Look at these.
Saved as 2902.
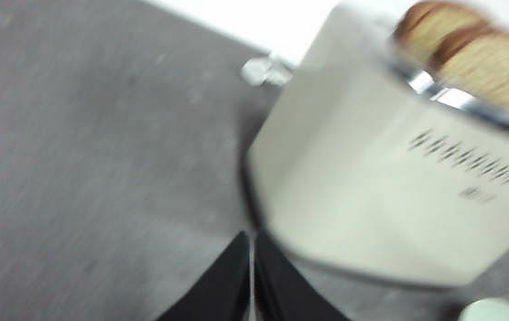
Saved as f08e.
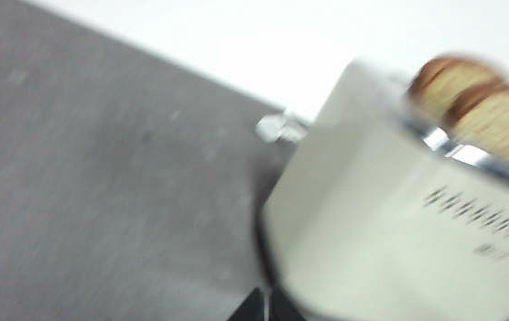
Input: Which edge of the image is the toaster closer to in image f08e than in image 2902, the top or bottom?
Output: bottom
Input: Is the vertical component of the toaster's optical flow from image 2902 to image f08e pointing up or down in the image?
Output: down
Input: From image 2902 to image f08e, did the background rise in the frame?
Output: no
